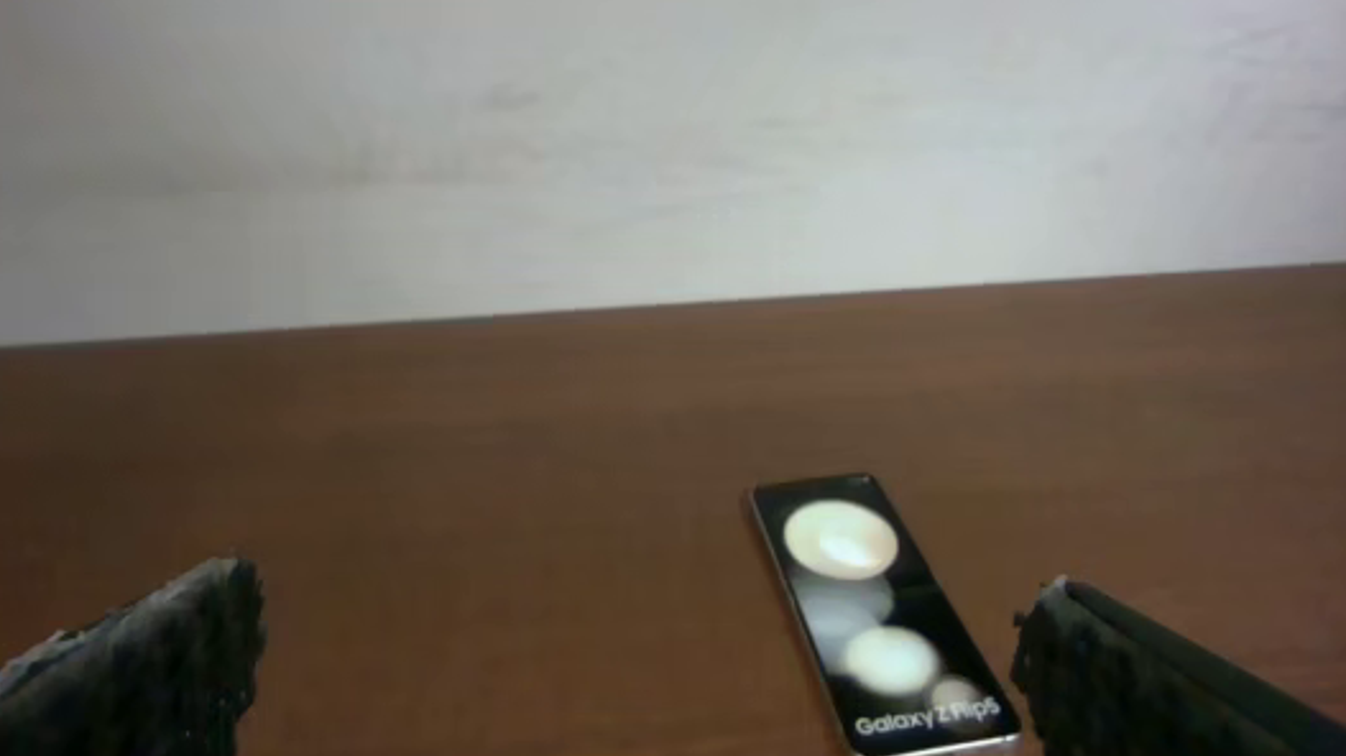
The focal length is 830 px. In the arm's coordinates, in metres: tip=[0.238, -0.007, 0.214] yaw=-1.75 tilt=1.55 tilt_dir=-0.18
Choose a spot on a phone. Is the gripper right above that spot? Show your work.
Phone: pixel (915, 693)
Where the gripper would land: below the picture
Offset right in the picture ≈ 0.097 m
Offset up in the picture ≈ 0.163 m
Picture right, in the arm's axes = (cos(yaw), sin(yaw)) = (cos(-1.75), sin(-1.75)) = (-0.178, -0.984)
Picture up, in the arm's axes = (-sin(yaw), cos(yaw)) = (0.984, -0.178)
Move = offset right * picture right + offset up * picture up = 0.097 * (-0.178, -0.984) + 0.163 * (0.984, -0.178) = (0.143, -0.124) m
Target = tip + move = (0.238, -0.007) + (0.143, -0.124) = (0.381, -0.131) m
Length of the move = sqrt(0.143^2 + (-0.124)^2) = 0.189 m
Lined up (within 0.02 m)? 0.189 >= 0.02, so no
